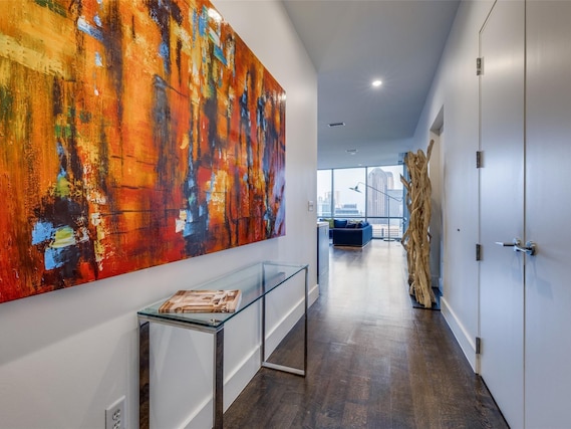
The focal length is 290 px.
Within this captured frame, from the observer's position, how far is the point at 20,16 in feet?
2.07

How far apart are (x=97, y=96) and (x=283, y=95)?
1.77 meters

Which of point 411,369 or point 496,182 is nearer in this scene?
point 496,182

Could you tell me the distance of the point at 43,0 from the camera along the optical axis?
676 mm

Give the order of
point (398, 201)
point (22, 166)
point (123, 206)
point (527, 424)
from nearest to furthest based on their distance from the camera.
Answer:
point (22, 166) < point (123, 206) < point (527, 424) < point (398, 201)

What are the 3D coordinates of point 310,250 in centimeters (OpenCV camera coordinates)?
(28, 42, 333)

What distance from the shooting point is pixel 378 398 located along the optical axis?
1733mm

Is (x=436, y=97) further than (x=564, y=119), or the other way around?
(x=436, y=97)

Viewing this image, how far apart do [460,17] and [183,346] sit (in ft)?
10.7

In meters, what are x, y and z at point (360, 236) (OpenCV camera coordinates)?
(2.17, 0.64, 8.45)

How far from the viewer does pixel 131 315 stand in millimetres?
1000

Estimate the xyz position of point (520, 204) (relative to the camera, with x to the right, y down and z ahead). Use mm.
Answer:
(1136, -48, 1444)

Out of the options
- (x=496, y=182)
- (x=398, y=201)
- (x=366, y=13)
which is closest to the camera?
(x=496, y=182)

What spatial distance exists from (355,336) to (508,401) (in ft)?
3.77

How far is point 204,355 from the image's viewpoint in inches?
55.8

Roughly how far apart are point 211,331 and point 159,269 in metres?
0.36

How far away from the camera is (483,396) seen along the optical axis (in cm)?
178

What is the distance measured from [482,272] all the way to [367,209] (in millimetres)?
9671

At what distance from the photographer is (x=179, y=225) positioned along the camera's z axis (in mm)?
1154

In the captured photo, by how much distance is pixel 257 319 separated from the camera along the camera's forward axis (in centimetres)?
199

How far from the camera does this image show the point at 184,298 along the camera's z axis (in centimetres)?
113

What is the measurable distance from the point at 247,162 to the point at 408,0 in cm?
207

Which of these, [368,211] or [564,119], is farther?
[368,211]
